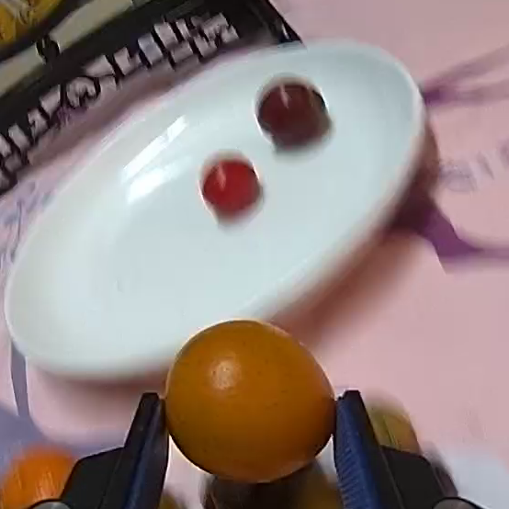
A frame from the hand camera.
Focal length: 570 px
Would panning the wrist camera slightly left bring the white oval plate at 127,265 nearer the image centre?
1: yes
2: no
1
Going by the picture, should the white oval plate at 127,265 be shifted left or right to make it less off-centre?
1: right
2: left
1
